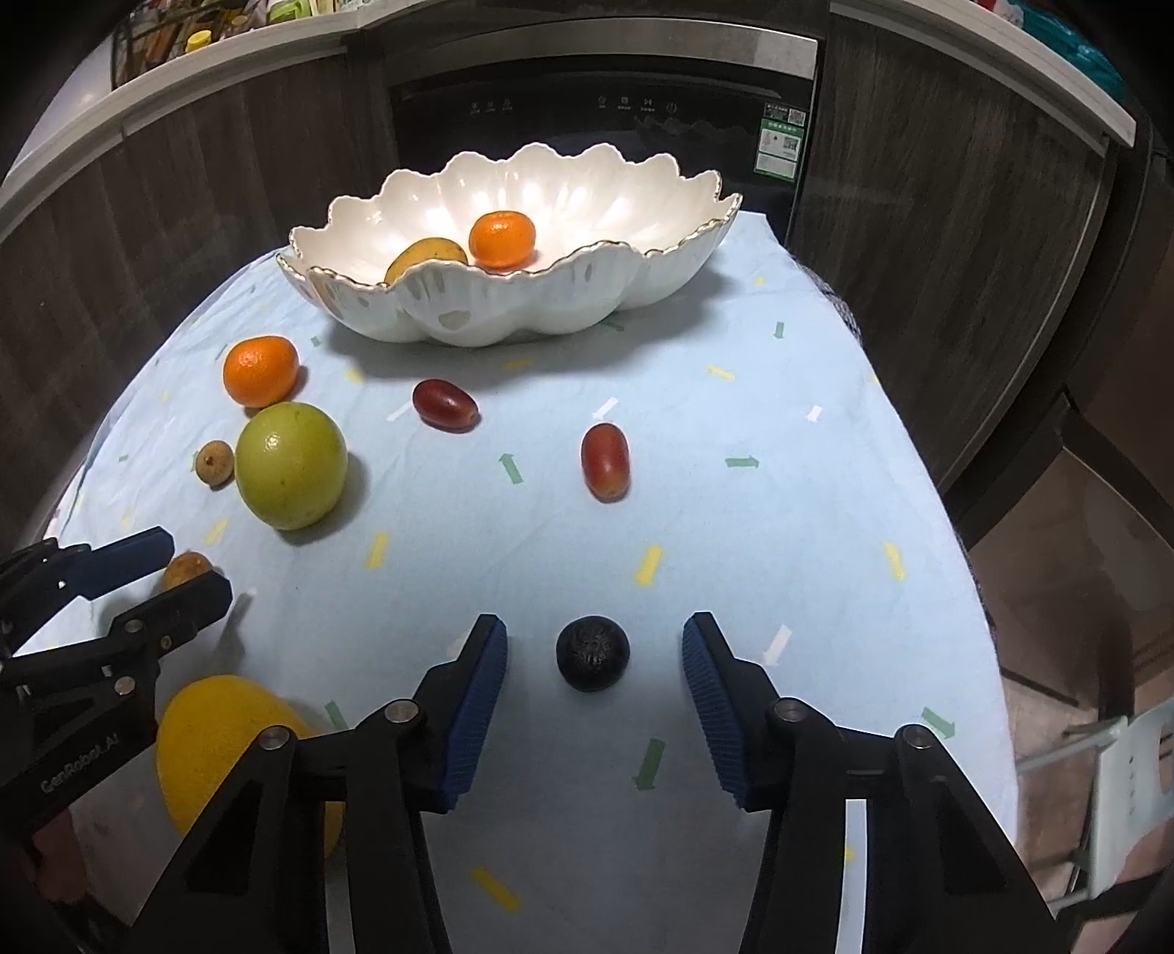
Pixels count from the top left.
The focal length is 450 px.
Where would you grab the pale blue cloth at (829, 541), its left or right side, to pull it out toward the nearest side edge of the image?
A. right B. left
Answer:
A. right
If you push the pale blue cloth at (829, 541) toward the centre of the photo, on which side of it are you, right or left?
A. right B. left
Answer:
A. right
